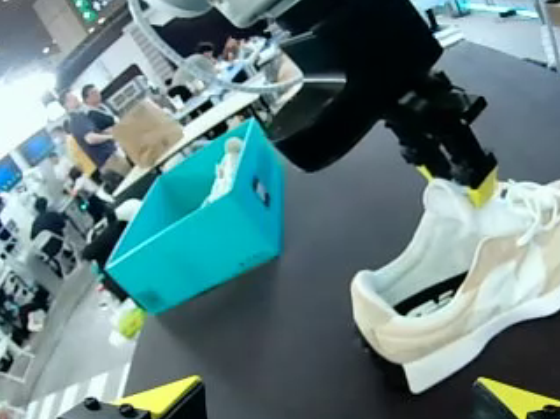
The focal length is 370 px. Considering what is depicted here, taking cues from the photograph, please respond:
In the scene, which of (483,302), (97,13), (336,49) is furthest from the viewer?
(97,13)

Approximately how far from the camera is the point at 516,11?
3215mm

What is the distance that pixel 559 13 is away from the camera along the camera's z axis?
1.447 metres

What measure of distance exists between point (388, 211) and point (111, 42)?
729.9 cm

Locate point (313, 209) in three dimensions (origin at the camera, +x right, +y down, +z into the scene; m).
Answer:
(0.059, 0.000, 0.657)

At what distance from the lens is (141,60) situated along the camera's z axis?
6.707 m

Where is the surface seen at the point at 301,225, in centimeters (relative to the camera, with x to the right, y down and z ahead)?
(3.6, 2.7, 63.7)

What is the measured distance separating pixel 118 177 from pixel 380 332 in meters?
3.219

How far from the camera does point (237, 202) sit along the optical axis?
55.8cm

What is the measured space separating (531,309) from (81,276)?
5.053 meters

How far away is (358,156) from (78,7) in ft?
24.604

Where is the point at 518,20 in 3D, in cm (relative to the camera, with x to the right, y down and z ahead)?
(253.6, -223.3, 313.8)

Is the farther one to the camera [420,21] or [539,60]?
[539,60]

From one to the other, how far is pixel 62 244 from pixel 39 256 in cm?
44.5

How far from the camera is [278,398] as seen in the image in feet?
1.252

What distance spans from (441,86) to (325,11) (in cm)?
8.0

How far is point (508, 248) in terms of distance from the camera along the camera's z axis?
24.7cm

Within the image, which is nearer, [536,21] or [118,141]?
[118,141]

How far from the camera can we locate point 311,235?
59.8 cm

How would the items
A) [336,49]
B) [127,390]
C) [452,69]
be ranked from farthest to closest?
[452,69], [127,390], [336,49]

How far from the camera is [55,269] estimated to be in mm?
4891

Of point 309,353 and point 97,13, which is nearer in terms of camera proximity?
point 309,353

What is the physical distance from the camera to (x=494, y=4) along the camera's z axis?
382.1 cm
